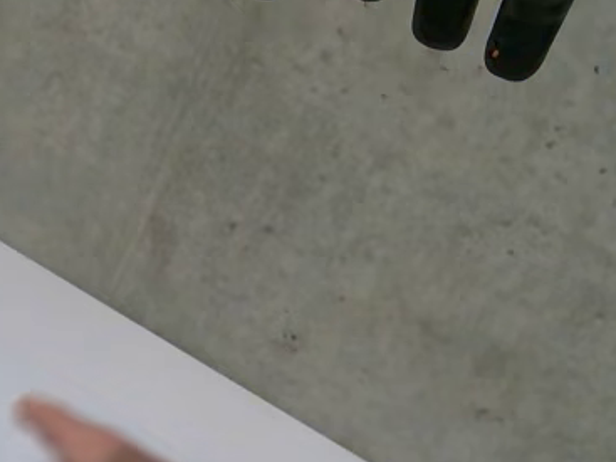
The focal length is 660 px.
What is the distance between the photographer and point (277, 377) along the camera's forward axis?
720mm

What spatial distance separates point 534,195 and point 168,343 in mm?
411

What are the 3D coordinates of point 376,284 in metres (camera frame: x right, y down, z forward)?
(0.068, 0.055, 0.688)

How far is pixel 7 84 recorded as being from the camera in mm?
740

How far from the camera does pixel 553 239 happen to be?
0.650 m

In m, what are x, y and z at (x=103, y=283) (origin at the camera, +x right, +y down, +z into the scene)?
(-0.237, 0.060, 0.747)

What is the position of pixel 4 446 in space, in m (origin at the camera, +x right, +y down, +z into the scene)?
(-0.225, 0.160, 0.470)

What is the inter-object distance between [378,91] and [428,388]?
30.4 centimetres

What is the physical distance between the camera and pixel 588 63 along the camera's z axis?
0.625 meters

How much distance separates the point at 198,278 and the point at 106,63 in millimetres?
260

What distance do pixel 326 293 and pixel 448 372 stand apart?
5.72 inches

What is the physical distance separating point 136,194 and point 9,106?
19.1cm

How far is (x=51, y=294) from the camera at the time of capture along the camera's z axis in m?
0.704

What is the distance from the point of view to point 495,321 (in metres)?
0.670

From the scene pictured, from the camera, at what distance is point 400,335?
69.0 cm

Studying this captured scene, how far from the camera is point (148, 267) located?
0.735 meters

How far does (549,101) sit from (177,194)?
38.3 cm

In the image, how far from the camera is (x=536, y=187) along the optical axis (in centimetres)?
64.7
